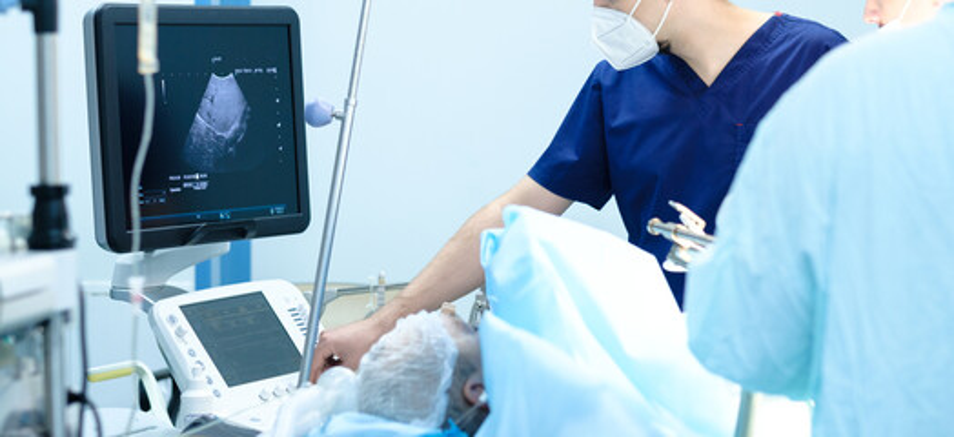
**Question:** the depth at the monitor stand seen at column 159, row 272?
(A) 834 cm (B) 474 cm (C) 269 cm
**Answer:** C

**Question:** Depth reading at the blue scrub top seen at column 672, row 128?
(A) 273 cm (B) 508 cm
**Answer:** A

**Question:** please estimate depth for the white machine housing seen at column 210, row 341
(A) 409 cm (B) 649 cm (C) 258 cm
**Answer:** C

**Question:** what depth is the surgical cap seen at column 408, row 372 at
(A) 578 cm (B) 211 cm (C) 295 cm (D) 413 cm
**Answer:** B

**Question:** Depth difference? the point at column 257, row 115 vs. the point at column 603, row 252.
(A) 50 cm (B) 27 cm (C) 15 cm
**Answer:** A

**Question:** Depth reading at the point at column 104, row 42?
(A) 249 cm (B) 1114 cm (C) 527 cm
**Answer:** A

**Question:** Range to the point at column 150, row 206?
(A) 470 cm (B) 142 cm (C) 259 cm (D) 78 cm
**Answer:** C

